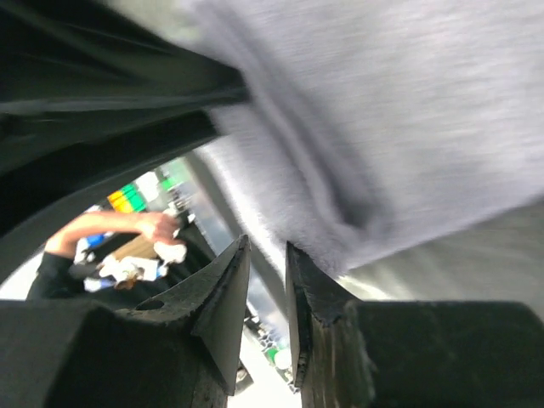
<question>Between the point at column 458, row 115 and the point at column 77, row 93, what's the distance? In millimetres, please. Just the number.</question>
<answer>97</answer>
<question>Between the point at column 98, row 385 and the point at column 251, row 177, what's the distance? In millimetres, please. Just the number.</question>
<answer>115</answer>
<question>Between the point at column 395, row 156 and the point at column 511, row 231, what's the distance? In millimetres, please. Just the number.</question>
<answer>34</answer>
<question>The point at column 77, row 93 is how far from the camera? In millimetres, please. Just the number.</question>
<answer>90</answer>
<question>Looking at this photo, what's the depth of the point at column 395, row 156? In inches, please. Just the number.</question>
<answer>3.8</answer>
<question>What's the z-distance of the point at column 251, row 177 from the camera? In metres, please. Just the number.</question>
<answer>0.148</answer>
